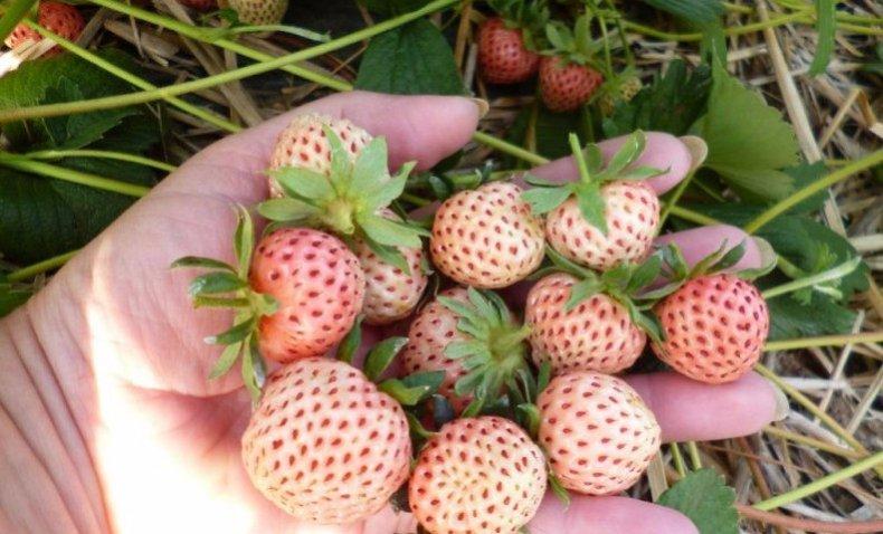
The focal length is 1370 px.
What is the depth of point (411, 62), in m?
0.39
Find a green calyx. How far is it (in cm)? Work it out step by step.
Pixel: (238, 299)
Edge pixels: (238, 206), (254, 400)
Size in the image = √((254 - 238)² + (400 - 206)²) = 195 px
Actual size ≈ 4.2 cm
Depth = focal length × actual size / size in the image = 1370 × 4.2 / 195 = 29.5 cm
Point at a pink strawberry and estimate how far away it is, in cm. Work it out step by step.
Pixel: (325, 442)
Edge pixels: (265, 391), (388, 496)
Size in the image = √((388 - 265)² + (496 - 391)²) = 162 px
Actual size ≈ 3.4 cm
Depth = focal length × actual size / size in the image = 1370 × 3.4 / 162 = 28.8 cm
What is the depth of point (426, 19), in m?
0.40
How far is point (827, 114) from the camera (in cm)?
45.8
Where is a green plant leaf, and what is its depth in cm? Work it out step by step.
Pixel: (748, 140)
Edge pixels: (714, 66), (779, 198)
Size in the image = √((779 - 714)² + (198 - 66)²) = 147 px
Actual size ≈ 4.1 cm
Depth = focal length × actual size / size in the image = 1370 × 4.1 / 147 = 38.2 cm
